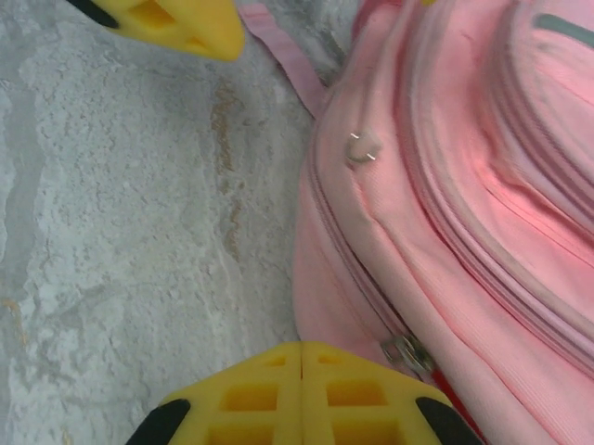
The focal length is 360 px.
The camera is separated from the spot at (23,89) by 19 cm.
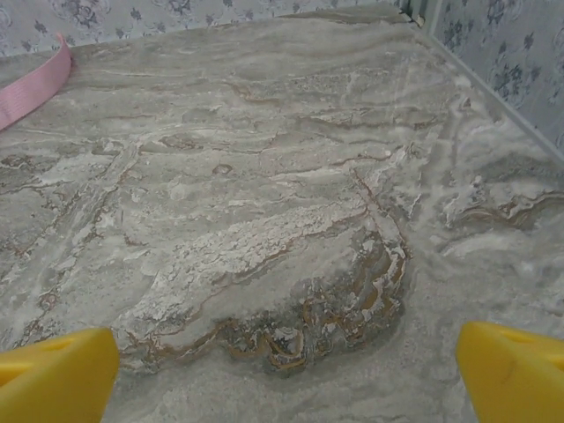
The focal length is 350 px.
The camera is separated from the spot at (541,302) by 18 cm.
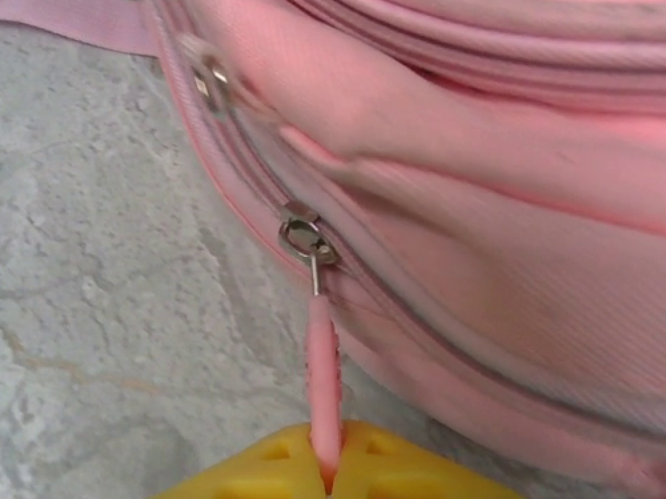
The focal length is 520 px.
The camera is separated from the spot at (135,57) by 18 cm.
